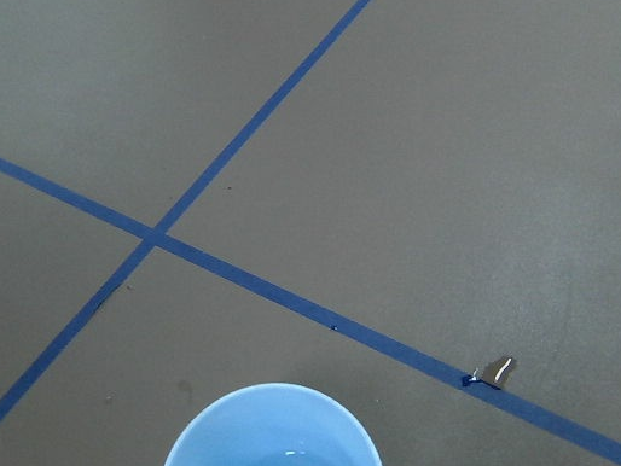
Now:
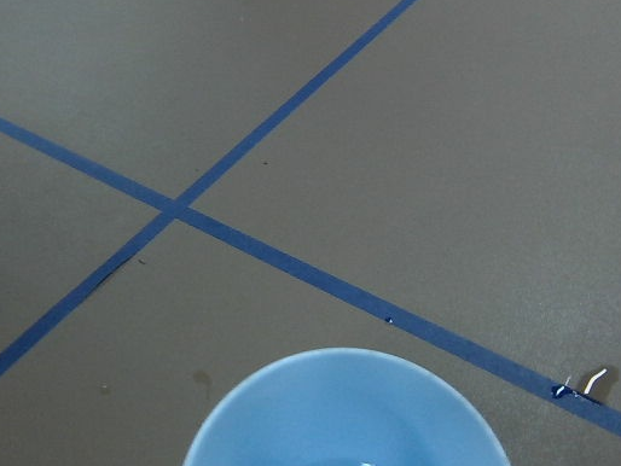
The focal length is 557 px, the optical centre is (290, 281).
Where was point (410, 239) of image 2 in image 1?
[352, 253]
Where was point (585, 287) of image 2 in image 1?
[495, 289]
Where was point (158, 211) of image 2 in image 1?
[140, 240]
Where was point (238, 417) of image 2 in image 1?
[200, 436]
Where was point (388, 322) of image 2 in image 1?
[333, 330]
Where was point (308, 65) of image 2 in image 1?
[265, 84]
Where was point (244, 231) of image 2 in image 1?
[214, 254]
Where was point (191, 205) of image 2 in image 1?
[168, 232]
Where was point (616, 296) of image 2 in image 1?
[520, 295]
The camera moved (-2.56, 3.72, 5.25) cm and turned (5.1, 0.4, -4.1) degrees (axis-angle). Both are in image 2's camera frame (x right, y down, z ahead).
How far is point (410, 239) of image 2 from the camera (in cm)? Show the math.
Same point in image 1: (352, 253)
Lens distortion: small
Corrected for the turn = (352, 253) rotated by (-5.1, -0.4, 4.1) degrees = (348, 307)
Parallax in y = 307 − 239 = 68 px
Pixels from centre = 307 − 281 = 26 px
Depth = (focal length × move down − pixels from centre × move ahead) / parallax = (557 × 3.72 − 26 × 5.25) / 68 = (2072.04 − 136.5) / 68 = 1935.54 / 68 = 28.5 cm
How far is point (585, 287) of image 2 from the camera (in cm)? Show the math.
Same point in image 1: (495, 289)
Lens distortion: small
Corrected for the turn = (495, 289) rotated by (-5.1, -0.4, 4.1) degrees = (489, 353)
Parallax in x = 489 − 585 = -96 px
Pixels from centre = 489 − 290 = 199 px
Depth = (focal length × move right − pixels from centre × move ahead) / parallax = (557 × (-2.56) − 199 × 5.25) / (-96) = (-1425.92 − 1044.75) / (-96) = -2470.67 / (-96) = 25.7 cm
